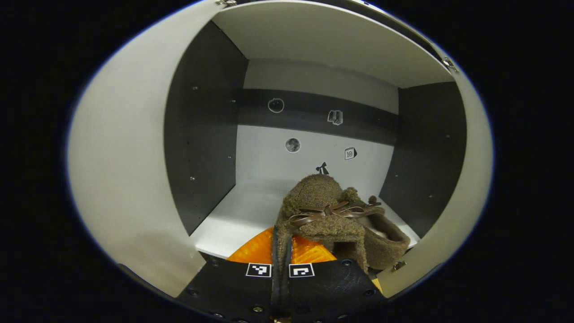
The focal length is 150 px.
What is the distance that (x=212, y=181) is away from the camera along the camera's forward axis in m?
0.27

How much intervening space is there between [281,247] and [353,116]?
1.198ft

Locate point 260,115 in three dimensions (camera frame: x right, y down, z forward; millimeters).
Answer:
(-65, -139, 343)

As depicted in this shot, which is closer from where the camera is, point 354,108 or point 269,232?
point 269,232

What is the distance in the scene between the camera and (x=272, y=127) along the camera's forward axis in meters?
0.35

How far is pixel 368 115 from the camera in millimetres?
323

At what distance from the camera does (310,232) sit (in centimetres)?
10.3

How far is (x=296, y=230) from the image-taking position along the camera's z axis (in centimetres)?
11.1

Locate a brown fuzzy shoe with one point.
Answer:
(320,208)

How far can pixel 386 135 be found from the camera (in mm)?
342

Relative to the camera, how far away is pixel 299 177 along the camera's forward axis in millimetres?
399

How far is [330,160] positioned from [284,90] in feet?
0.79

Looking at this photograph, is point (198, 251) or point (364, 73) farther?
point (364, 73)

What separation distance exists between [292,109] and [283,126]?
2.13 inches

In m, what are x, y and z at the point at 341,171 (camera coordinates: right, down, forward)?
(0.159, 0.027, 0.394)

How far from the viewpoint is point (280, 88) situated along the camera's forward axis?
1.010 feet

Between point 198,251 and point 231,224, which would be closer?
point 198,251

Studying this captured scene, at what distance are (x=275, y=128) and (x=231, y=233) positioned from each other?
290 mm
